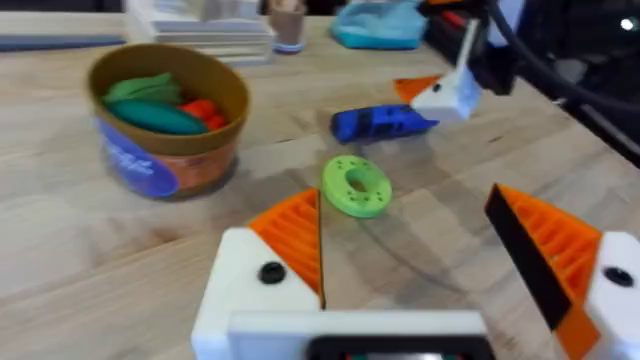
how far away is the surface at (354, 96) from the camera in this shot
Reply in plain English.
It's about 60.6 centimetres away.
Find out if the surface at (396, 185) is farther than 120 centimetres from the camera
no
How far is it from the surface at (354, 96) over to the surface at (83, 31)? Reply in plain English.
Straight line: 40.1 centimetres.
Tell me how far into the scene the surface at (244, 95) sits, measured from the camera. Reply in plain English.
36.5 centimetres or so.
